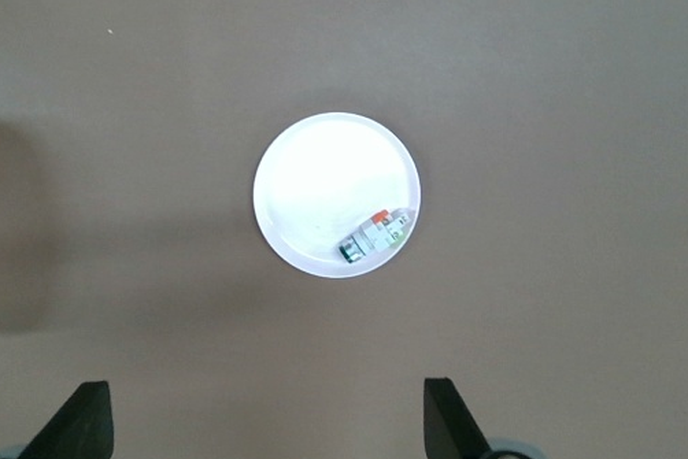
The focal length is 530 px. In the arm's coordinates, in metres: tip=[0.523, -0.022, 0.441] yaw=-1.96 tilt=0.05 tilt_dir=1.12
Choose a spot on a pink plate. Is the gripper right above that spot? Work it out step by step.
Pink plate: pixel (314, 195)
Where the gripper would land: (309, 204)
Error right in the picture ≈ 0.005 m
Error up in the picture ≈ 0.011 m
Picture right, in the arm's axes = (cos(yaw), sin(yaw)) = (cos(-1.96), sin(-1.96)) = (-0.379, -0.925)
Picture up, in the arm's axes = (-sin(yaw), cos(yaw)) = (0.925, -0.379)
Move = error right × picture right + error up × picture up = 0.005 × (-0.379, -0.925) + 0.011 × (0.925, -0.379) = (0.008, -0.009) m
Goal = tip + move = (0.523, -0.022) + (0.008, -0.009) = (0.531, -0.031) m
Length of the move = √(0.008² + (-0.009)²) = 0.012 m
Lined up (within 0.02 m)? 0.012 < 0.02, so yes
